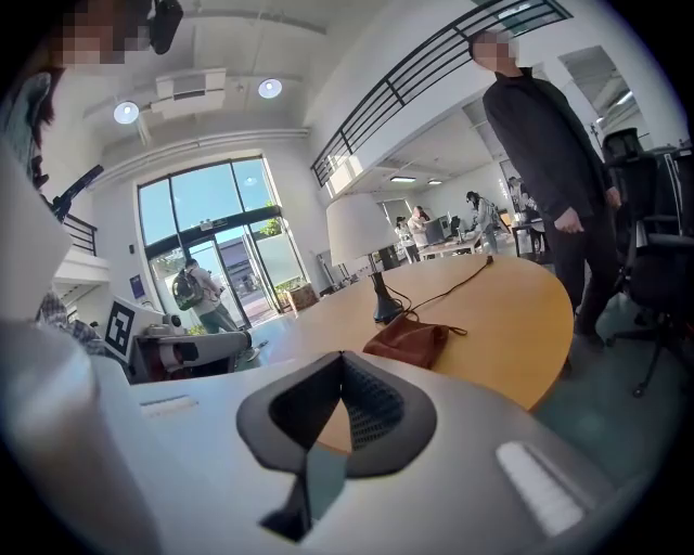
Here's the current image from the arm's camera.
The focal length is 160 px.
What depth does the camera see the surface at (341, 145) at? 3.15 metres
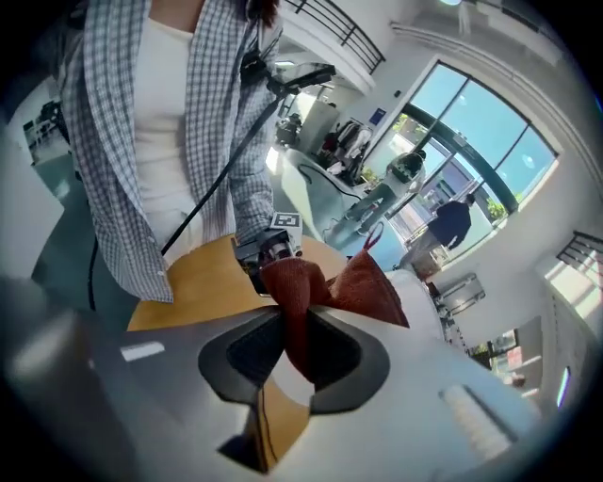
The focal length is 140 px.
What depth does the camera see the surface at (358, 125) at? 2.91 metres
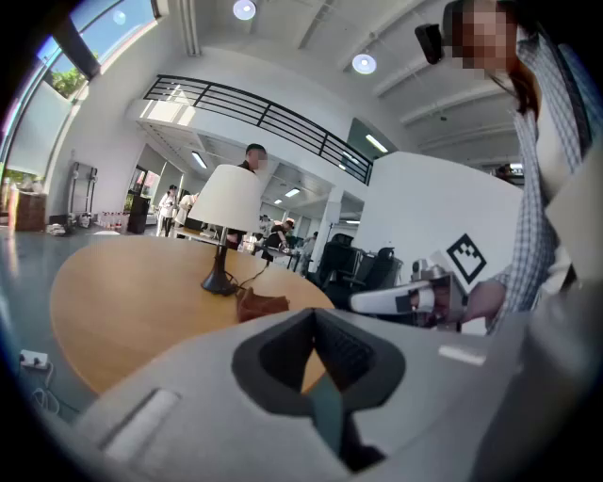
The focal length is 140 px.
What depth does the camera see the surface at (362, 236) at? 2.96 metres
